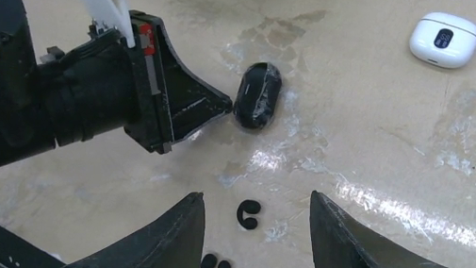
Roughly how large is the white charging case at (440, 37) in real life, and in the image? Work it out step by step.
Actual size: about 5.3 cm
Edges: (415, 28), (474, 51)
Size in the image = sqrt((474 - 415)^2 + (51 - 28)^2) = 63 px
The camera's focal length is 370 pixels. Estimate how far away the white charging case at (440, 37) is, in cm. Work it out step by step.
Depth = focal length * actual size / size in the image = 370 * 5.3 / 63 = 31.1 cm
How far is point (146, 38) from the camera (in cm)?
24.6
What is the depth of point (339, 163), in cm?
33.4
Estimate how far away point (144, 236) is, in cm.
9.6
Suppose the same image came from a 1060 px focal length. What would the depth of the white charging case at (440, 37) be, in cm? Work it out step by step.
Depth = focal length * actual size / size in the image = 1060 * 5.3 / 63 = 89.2 cm
